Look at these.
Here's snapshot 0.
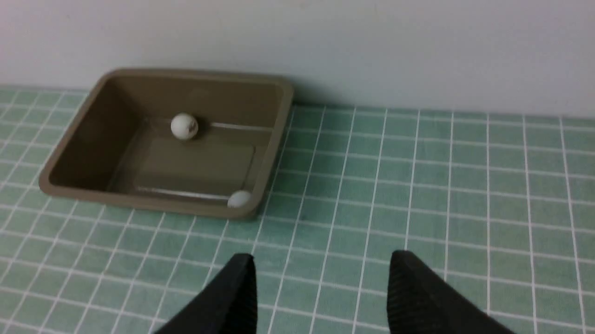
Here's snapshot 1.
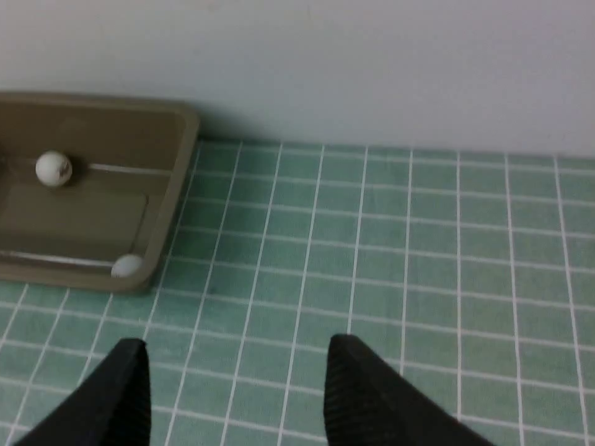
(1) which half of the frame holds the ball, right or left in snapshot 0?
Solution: left
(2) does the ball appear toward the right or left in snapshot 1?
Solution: left
